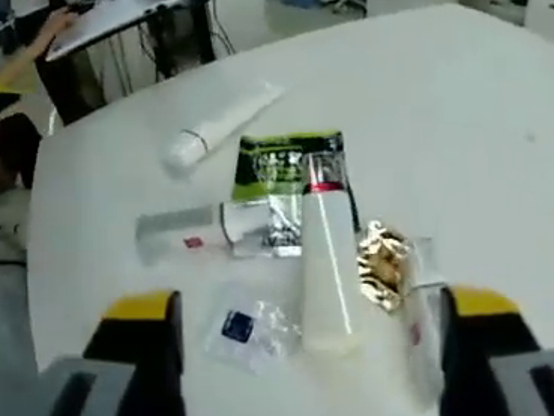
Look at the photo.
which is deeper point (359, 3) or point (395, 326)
point (359, 3)
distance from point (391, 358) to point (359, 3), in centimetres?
334.1 cm
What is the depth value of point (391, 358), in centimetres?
19.2 cm
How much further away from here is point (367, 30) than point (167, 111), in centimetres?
13.8 cm
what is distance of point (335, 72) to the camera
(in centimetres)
44.9 cm
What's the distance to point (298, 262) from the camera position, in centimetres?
25.4 cm
